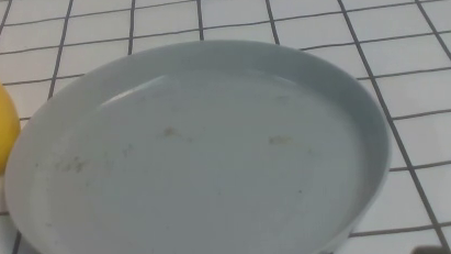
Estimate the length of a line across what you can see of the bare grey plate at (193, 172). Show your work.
Actual size ≈ 18.4 cm
Edge pixels: (7, 199), (388, 144)
Size in pixels = sqrt((388 - 7)^2 + (199 - 144)^2) = 385 px
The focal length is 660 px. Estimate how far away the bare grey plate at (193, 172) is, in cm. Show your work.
Depth = focal length * actual size / size in pixels = 660 * 18.4 / 385 = 31.5 cm
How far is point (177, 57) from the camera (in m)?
0.400
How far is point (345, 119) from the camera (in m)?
0.350
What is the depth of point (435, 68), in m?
0.386
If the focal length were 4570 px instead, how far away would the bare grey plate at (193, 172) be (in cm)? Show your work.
Depth = focal length * actual size / size in pixels = 4570 * 18.4 / 385 = 218.4 cm
